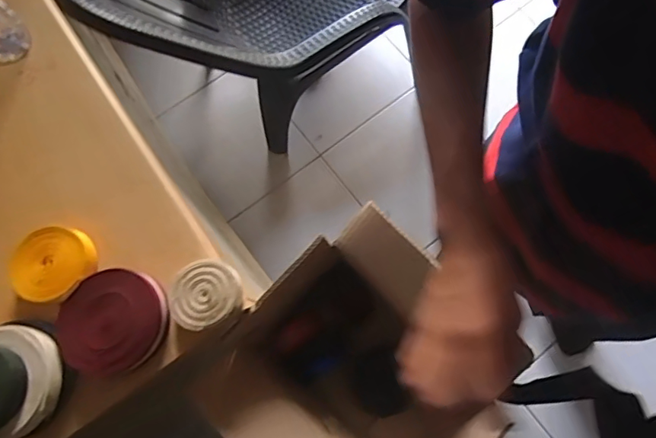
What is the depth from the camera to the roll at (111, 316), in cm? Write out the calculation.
Opposite edges: (54, 322), (169, 321)
Real size parallel to the image plane ≈ 12.9 cm
Size in pixels = √((169 − 54)² + (322 − 321)²) = 115 px
Focal length ≈ 510 px
Distance = focal length × real size ÷ size in pixels = 510 × 12.9 ÷ 115 = 57.2 cm
